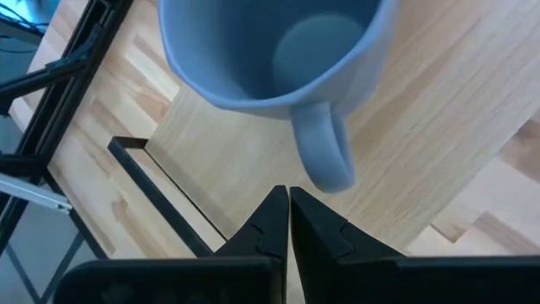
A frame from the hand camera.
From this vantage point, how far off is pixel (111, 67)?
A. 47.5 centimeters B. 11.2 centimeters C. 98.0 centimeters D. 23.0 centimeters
A
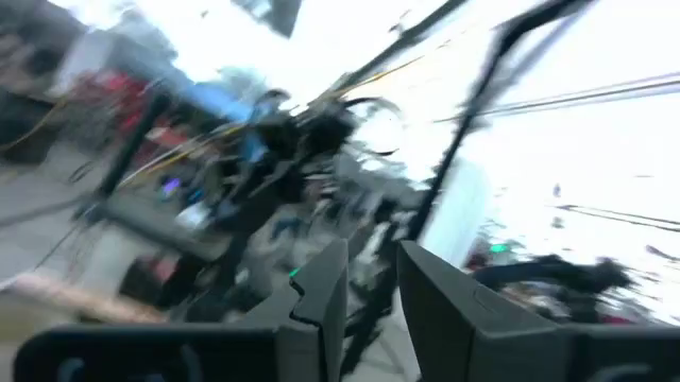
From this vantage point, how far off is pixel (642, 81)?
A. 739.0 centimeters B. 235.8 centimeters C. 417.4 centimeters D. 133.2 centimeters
B
